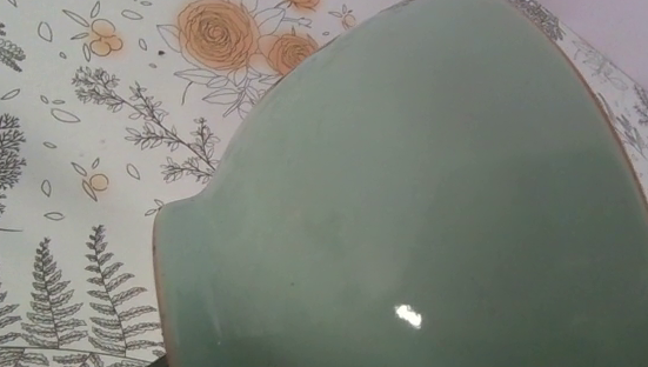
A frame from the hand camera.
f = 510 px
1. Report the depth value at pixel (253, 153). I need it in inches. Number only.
3.3
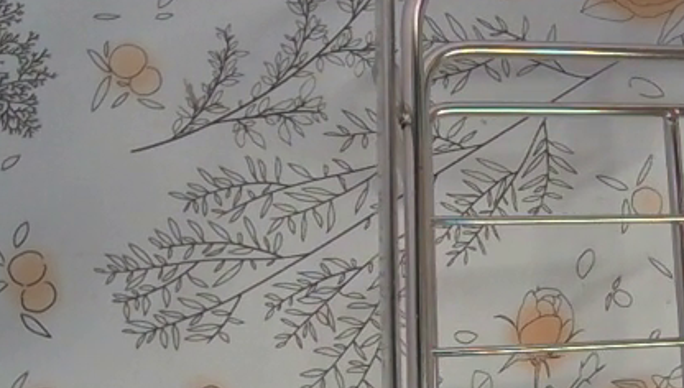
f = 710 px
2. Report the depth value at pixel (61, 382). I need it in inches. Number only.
7.2
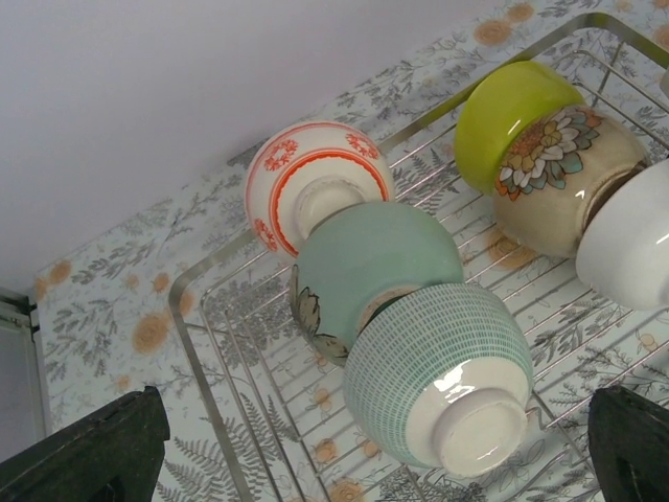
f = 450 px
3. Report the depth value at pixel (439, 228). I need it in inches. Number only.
11.4
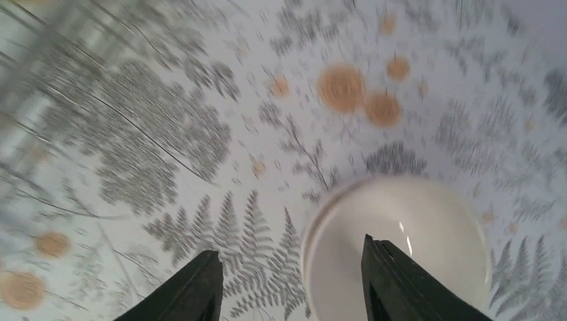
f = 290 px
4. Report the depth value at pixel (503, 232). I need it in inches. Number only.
10.8
